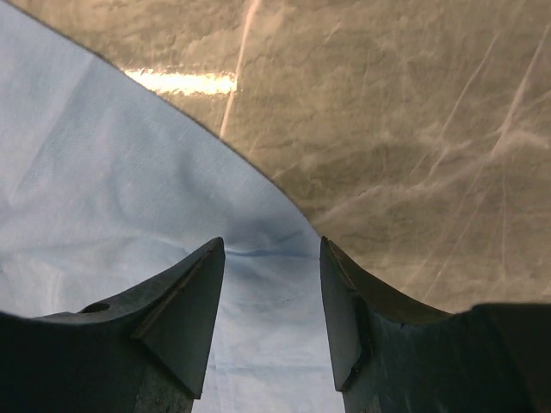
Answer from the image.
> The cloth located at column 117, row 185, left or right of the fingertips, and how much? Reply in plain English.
Something like 3.0 inches to the left.
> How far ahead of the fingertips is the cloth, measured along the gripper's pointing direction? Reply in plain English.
Around 1.2 inches to go.
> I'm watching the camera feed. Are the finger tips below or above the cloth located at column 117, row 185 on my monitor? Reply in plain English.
The finger tips appear below the cloth located at column 117, row 185 in the photo.
